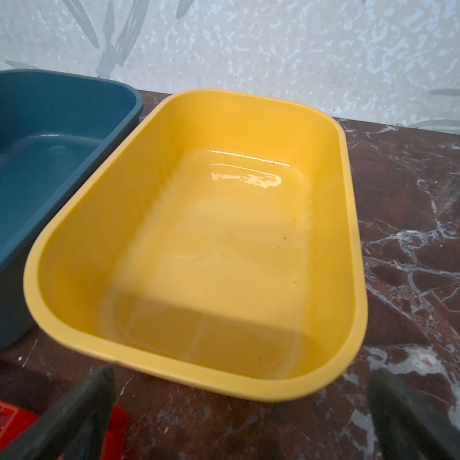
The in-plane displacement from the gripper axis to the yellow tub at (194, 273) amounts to 34 millimeters to the left and 27 millimeters down.
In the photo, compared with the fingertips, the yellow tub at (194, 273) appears higher.
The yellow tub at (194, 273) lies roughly 109 millimeters from the fingertips.
